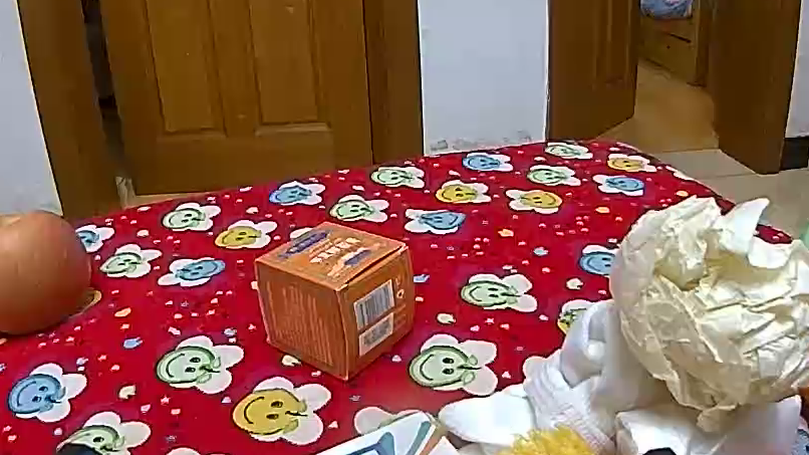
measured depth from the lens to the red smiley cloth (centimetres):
32.7
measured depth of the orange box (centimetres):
22.8
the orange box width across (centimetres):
6.5
